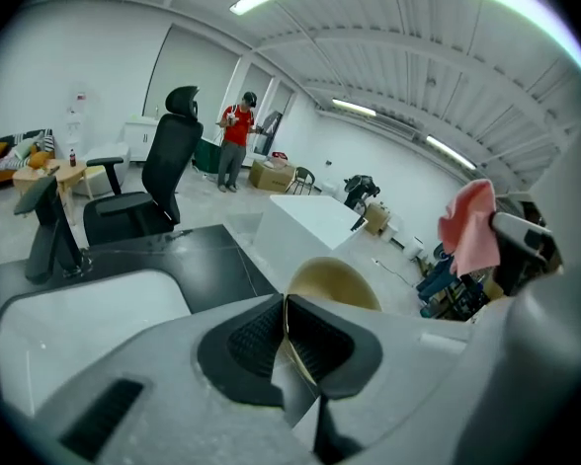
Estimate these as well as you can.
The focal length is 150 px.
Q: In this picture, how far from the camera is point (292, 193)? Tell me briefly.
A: Point (292, 193) appears at a camera distance of 342 cm.
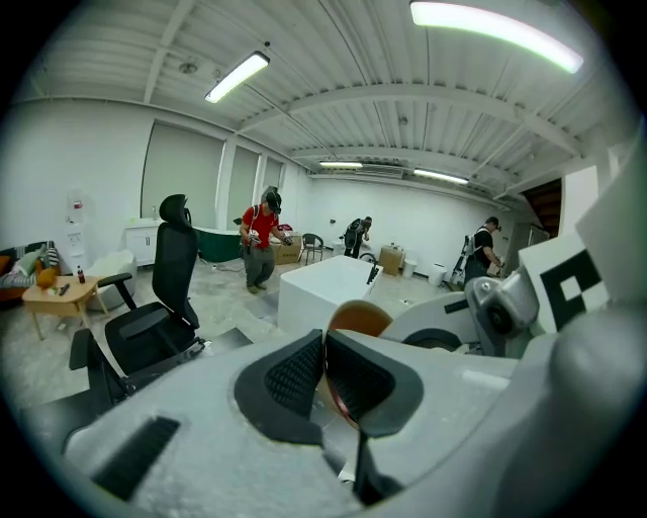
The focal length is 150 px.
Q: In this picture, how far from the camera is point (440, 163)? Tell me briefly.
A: Point (440, 163) appears at a camera distance of 237 cm.
